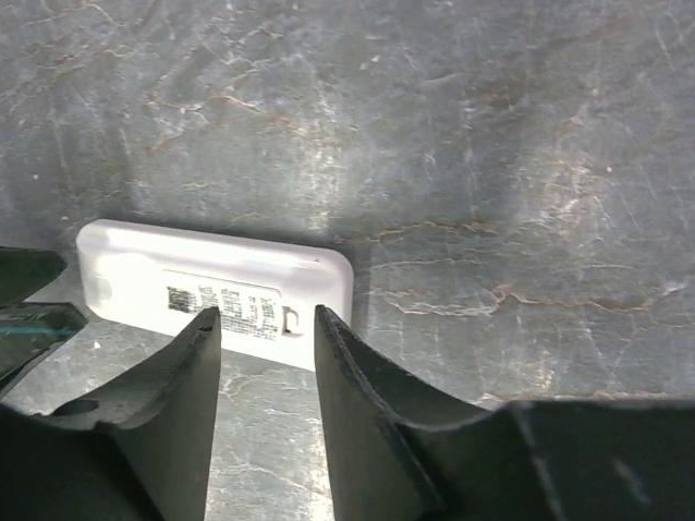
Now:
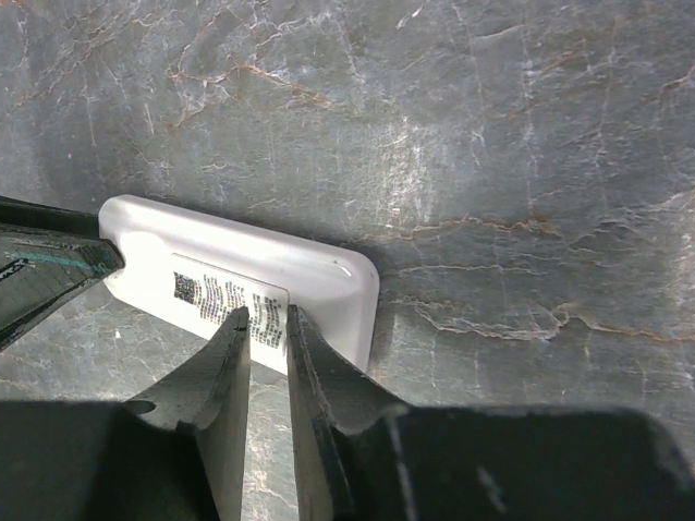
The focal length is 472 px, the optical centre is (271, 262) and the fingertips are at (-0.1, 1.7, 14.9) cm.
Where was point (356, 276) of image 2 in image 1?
[337, 272]
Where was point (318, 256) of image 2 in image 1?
[303, 258]
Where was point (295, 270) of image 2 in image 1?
[283, 272]
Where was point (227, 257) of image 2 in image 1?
[218, 267]
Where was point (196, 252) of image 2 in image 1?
[187, 266]
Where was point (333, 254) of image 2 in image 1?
[316, 255]
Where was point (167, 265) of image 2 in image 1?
[159, 281]
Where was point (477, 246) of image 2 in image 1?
[433, 244]
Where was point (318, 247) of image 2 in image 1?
[302, 251]
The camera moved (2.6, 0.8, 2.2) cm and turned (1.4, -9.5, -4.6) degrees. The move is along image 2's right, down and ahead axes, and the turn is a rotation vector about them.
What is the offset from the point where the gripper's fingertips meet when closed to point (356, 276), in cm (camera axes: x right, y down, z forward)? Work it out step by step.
Match in image 1: (337, 272)
Lens distortion: small
Corrected for the turn = (337, 272) rotated by (-1.4, 9.5, 4.6) degrees = (418, 293)
Disparity in x = 418 - 356 = 62 px
Pixels from centre = 418 - 271 = 147 px
Depth = (focal length * move right - pixels from centre * move ahead) / disparity = (472 * 2.6 - 147 * 2.2) / 62 = (1227.2 - 323.4) / 62 = 903.8 / 62 = 14.6 cm
Right of the camera = (x - centre x) * depth / focal length = (356 - 271) * 14.6 / 472 = 2.6 cm
Down from the camera = (y - centre y) * depth / focal length = (276 - 262) * 14.6 / 472 = 0.4 cm
From the fingertips = (right, down, depth) - fingertips = (2.6, 0.4, 14.6) - (-0.1, 1.7, 14.9) = (2.7, -1.3, -0.3) cm
Between the fingers? maybe
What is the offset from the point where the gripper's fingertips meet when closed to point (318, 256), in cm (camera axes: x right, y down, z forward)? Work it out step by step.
Match in image 1: (303, 258)
Lens distortion: small
Corrected for the turn = (303, 258) rotated by (-1.4, 9.5, 4.6) degrees = (383, 275)
Disparity in x = 383 - 318 = 65 px
Pixels from centre = 383 - 271 = 112 px
Depth = (focal length * move right - pixels from centre * move ahead) / disparity = (472 * 2.6 - 112 * 2.2) / 65 = (1227.2 - 246.4) / 65 = 980.8 / 65 = 15.1 cm
Right of the camera = (x - centre x) * depth / focal length = (318 - 271) * 15.1 / 472 = 1.5 cm
Down from the camera = (y - centre y) * depth / focal length = (256 - 262) * 15.1 / 472 = -0.2 cm
From the fingertips = (right, down, depth) - fingertips = (1.5, -0.2, 15.1) - (-0.1, 1.7, 14.9) = (1.6, -1.9, 0.2) cm
Between the fingers? no
